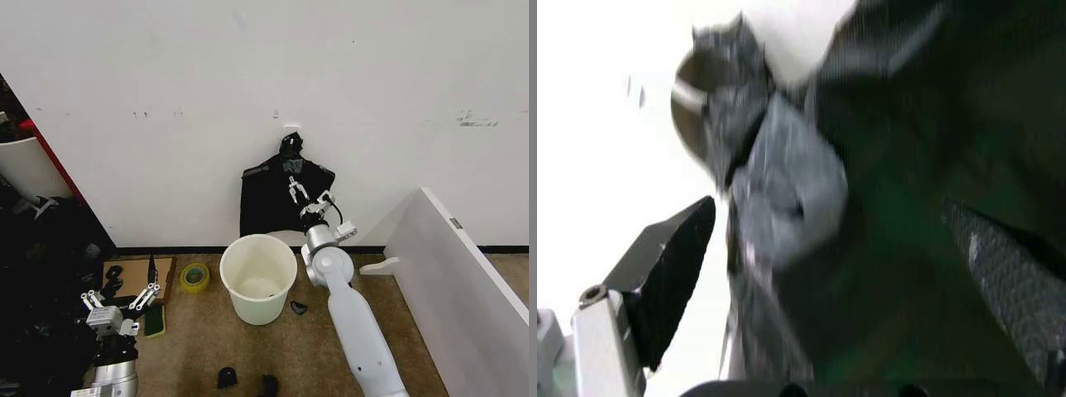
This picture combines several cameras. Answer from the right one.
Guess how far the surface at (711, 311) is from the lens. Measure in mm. roughly 287 millimetres
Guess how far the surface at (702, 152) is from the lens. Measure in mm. roughly 170 millimetres
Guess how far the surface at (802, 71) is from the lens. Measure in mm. roughly 169 millimetres
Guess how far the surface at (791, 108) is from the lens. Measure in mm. roughly 130 millimetres
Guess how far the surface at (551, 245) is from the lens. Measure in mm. roughly 343 millimetres
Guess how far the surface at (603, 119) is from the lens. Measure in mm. roughly 240 millimetres
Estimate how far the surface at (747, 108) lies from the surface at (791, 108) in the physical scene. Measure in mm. roughly 31 millimetres
